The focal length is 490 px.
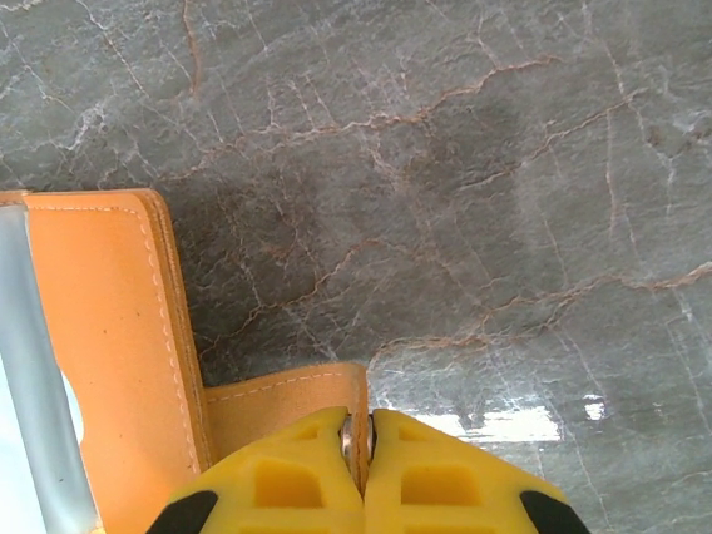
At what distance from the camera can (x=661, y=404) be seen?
0.372ft

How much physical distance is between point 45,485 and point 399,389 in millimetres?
96

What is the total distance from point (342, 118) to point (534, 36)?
45 mm

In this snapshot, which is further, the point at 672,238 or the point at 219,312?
the point at 219,312

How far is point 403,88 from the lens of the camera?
108 millimetres

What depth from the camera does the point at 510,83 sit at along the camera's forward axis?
0.104 m

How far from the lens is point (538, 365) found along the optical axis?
0.117m

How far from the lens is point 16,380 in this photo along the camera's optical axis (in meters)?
0.125

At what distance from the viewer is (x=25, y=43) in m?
0.122

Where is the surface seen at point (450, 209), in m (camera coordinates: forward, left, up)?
(0.112, -0.022, 0.013)

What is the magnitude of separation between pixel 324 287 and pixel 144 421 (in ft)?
0.164

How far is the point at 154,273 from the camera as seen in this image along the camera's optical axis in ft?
0.315

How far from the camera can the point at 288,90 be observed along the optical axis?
0.113 meters

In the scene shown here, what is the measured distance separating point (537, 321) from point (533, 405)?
0.071 feet

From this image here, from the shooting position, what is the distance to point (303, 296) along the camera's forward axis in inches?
4.87

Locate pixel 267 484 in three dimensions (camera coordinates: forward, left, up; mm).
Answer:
(72, 13, -31)

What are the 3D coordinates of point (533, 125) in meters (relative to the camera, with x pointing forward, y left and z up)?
(0.105, -0.039, 0.031)

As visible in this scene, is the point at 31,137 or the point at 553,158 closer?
the point at 553,158

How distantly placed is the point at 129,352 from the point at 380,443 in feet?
0.197

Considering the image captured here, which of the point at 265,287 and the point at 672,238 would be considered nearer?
the point at 672,238
